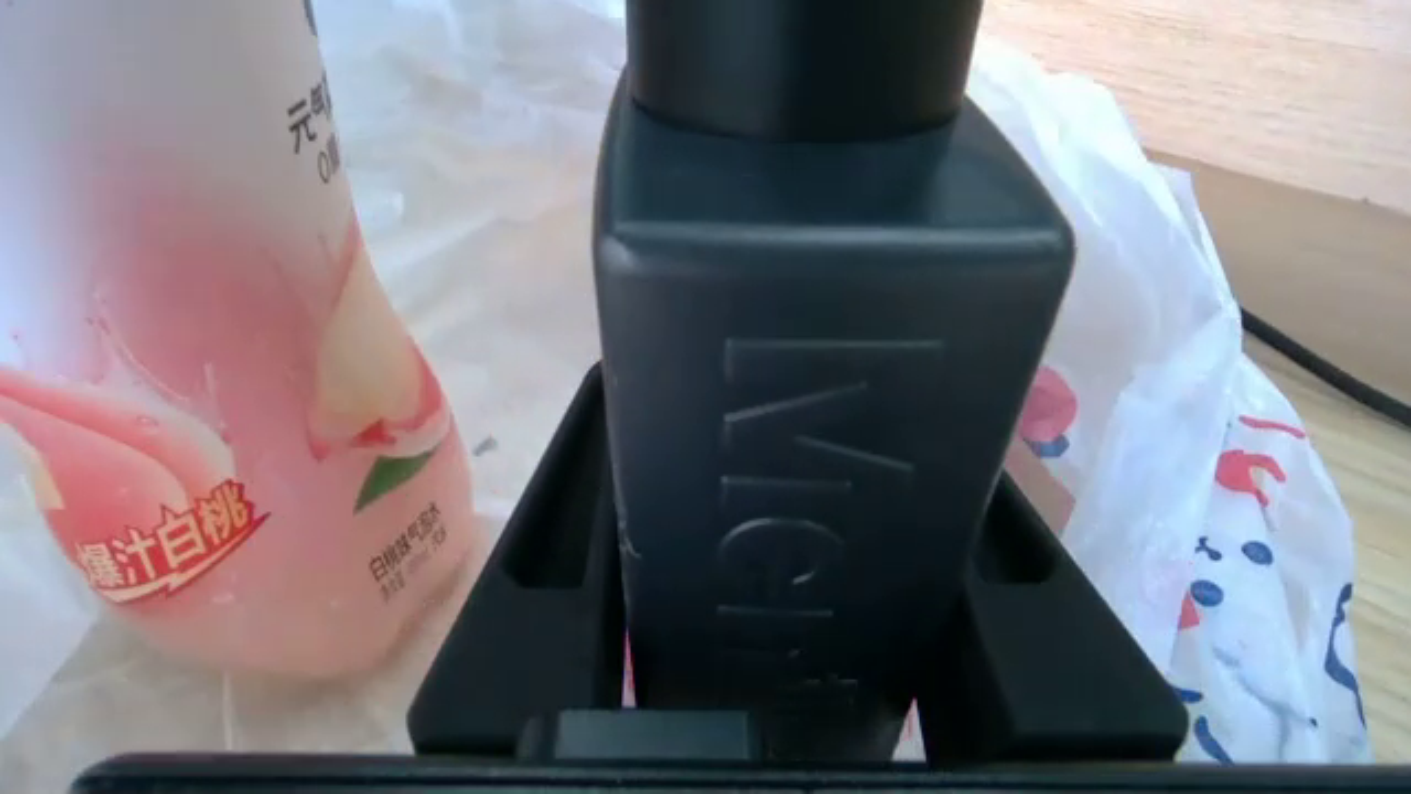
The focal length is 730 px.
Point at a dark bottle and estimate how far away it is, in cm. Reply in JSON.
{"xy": [834, 239], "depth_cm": 5.2}
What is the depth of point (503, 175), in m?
0.223
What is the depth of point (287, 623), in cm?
13.0
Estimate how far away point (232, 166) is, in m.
0.087
